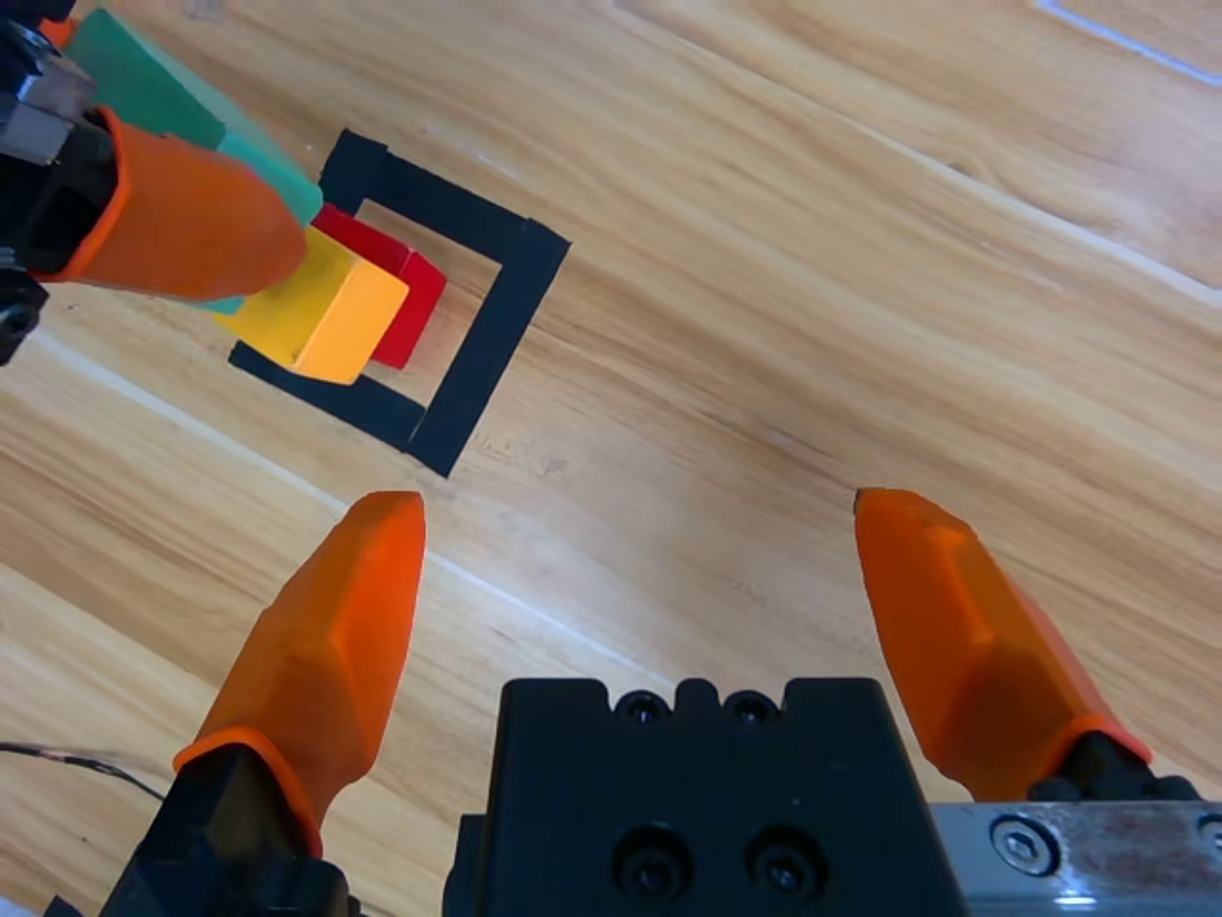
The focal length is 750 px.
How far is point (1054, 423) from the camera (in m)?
0.270
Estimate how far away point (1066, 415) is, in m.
0.270
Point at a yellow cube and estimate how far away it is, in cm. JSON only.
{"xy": [319, 323], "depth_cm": 21.4}
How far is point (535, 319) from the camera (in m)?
0.287
